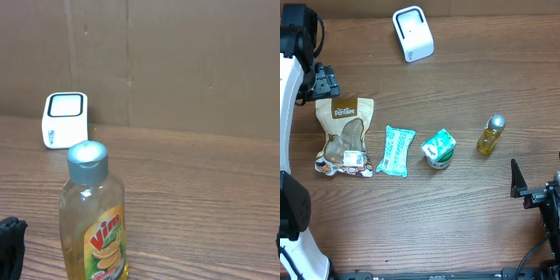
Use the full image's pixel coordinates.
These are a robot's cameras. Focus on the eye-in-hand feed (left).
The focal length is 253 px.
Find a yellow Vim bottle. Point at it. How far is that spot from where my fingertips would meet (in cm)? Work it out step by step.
Where the fingertips would meet: pixel (156, 231), depth: about 9.5 cm
Yellow Vim bottle: pixel (93, 218), depth: about 19.9 cm
Ahead = object depth - fingertip depth = 19.9 - 9.5 = 10.4 cm
Right of the fingertips: about -5.0 cm
Down from the fingertips: about 2.8 cm
Distance = sqrt(ahead^2 + right^2 + down^2) = sqrt(10.4^2 + (-5.0)^2 + 2.8^2) = 11.9 cm
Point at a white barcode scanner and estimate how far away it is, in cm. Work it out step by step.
Location: (66, 119)
Edge pixels: (42, 121), (87, 120)
Size in the image = sqrt((87 - 42)^2 + (121 - 120)^2) = 45 px
Actual size: about 8.9 cm
Depth = focal length * actual size / size in the image = 253 * 8.9 / 45 = 50.0 cm
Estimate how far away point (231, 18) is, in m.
0.514
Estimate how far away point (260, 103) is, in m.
0.576
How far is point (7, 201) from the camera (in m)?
0.378
